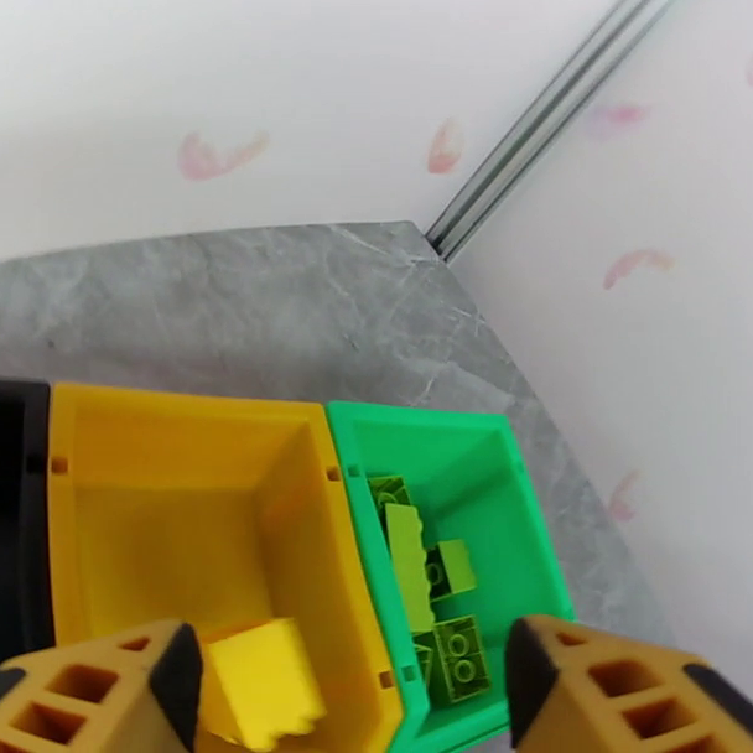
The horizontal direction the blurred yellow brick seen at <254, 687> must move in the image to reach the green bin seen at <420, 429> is right.
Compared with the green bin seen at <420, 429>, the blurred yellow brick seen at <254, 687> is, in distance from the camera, closer.
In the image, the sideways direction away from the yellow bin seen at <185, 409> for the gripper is right.
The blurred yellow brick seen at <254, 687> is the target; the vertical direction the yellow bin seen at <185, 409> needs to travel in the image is down.
